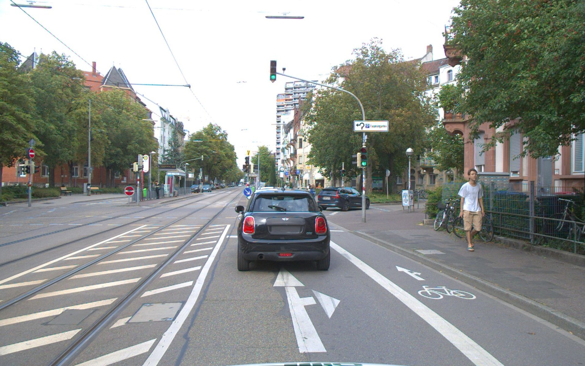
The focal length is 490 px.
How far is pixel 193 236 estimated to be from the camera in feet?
49.8

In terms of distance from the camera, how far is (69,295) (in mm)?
6981

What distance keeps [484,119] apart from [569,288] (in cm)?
297

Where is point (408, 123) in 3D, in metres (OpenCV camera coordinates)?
(10.06, -4.85, 44.68)

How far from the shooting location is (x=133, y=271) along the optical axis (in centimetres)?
894

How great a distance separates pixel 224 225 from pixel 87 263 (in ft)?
29.2

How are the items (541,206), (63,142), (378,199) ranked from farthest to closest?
1. (63,142)
2. (378,199)
3. (541,206)

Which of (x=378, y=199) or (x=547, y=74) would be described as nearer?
(x=547, y=74)

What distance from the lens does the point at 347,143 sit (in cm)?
4162

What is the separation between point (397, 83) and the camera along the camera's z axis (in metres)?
43.9

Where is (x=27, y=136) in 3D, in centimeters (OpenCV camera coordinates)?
(-2228, -342, 4065)

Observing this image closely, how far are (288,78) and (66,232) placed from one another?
10.7 meters

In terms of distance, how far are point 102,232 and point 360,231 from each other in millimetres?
8504

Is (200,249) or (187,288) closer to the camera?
(187,288)

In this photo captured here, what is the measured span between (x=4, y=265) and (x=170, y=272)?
3.44m

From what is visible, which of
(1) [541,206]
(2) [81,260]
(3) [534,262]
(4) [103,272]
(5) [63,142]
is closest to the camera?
(4) [103,272]

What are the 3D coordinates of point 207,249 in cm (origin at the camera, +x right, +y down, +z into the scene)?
(-218, 160, 1190)

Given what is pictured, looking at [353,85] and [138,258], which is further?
[353,85]

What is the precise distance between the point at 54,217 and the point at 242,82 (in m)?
11.2

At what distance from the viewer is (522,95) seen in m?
7.93

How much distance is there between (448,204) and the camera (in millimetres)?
16442

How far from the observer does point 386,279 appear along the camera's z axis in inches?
322

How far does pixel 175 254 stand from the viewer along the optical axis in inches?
442
